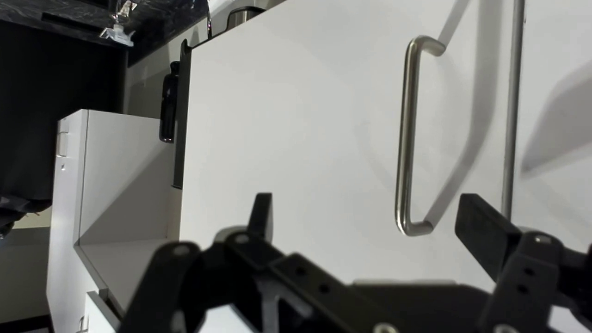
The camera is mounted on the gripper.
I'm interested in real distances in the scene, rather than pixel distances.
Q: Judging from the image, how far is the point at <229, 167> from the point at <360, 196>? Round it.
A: 18 cm
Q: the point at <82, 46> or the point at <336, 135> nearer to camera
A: The point at <336, 135>
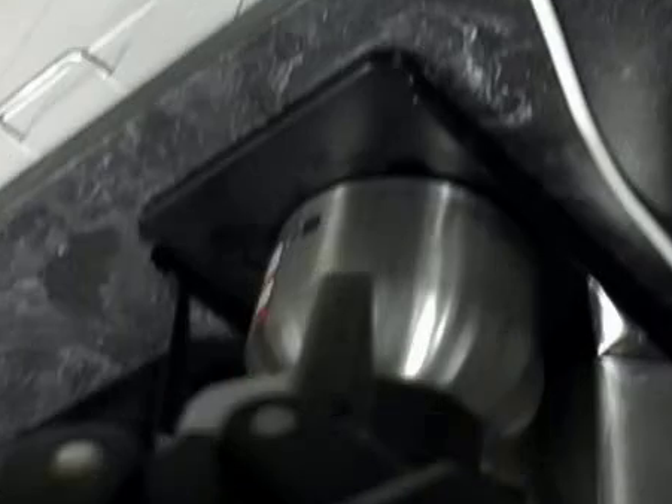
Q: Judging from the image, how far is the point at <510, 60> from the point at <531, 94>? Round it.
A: 3 cm
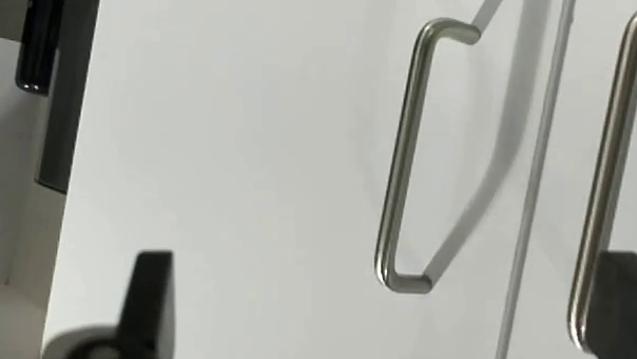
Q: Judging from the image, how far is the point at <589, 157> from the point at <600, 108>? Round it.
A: 2 cm
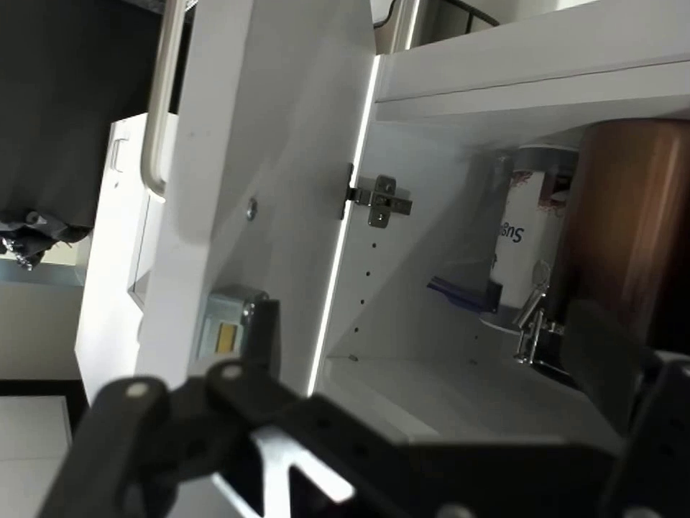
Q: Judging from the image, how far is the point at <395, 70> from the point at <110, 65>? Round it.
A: 178 cm
